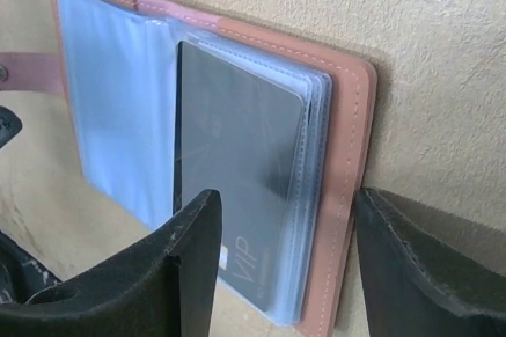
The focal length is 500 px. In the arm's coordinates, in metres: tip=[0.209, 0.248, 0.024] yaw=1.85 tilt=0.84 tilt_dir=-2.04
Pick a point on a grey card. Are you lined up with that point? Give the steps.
Grey card: at (241, 112)
Where the gripper would land if lowered straight down: (296, 194)
Offset right in the image ~ -0.022 m
Offset up in the image ~ 0.022 m
Image right, in the arm's axes = (cos(yaw), sin(yaw)) = (cos(1.85), sin(1.85)) = (-0.276, 0.961)
Image up, in the arm's axes = (-sin(yaw), cos(yaw)) = (-0.961, -0.276)
Move = offset right * image right + offset up * image up = -0.022 * (-0.276, 0.961) + 0.022 * (-0.961, -0.276) = (-0.015, -0.027) m
Goal = tip + move = (0.209, 0.248) + (-0.015, -0.027) = (0.194, 0.221) m
Distance to move = sqrt((-0.015)**2 + (-0.027)**2) = 0.031 m
Lined up (within 0.02 m)? 0.031 >= 0.02, so no
